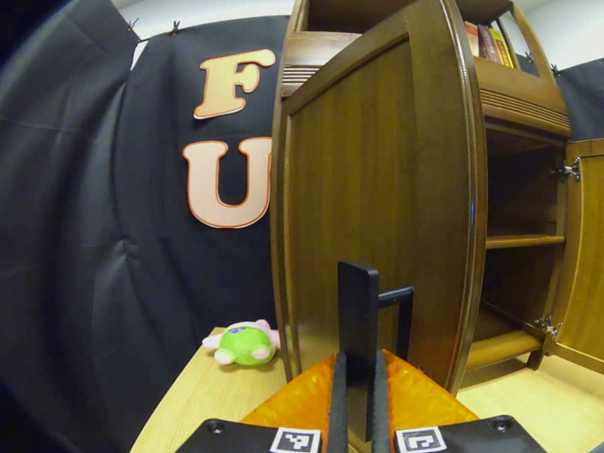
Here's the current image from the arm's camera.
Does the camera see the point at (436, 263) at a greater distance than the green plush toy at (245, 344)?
No.
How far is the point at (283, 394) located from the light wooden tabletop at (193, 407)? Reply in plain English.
The segment joining the point at (283, 394) and the light wooden tabletop at (193, 407) has a length of 51.7 cm.
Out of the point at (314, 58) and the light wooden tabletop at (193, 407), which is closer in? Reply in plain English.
Of the two, the point at (314, 58) and the light wooden tabletop at (193, 407), the one nearest the camera is the point at (314, 58).
